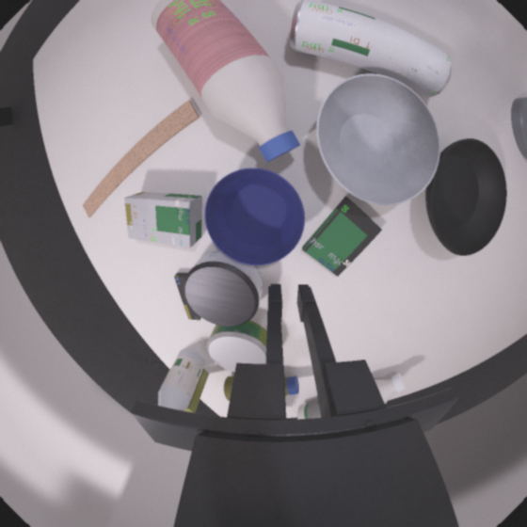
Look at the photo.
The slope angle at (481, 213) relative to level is 51 degrees.
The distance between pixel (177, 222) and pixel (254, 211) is 7.5 cm.
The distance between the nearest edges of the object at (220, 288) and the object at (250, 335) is 0.9 cm.
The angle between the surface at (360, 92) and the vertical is 31 degrees.
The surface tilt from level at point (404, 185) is 64 degrees.
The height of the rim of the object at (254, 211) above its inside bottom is 3.4 cm.
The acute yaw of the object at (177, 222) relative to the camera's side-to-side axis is 7 degrees.
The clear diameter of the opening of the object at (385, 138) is 10.0 cm.
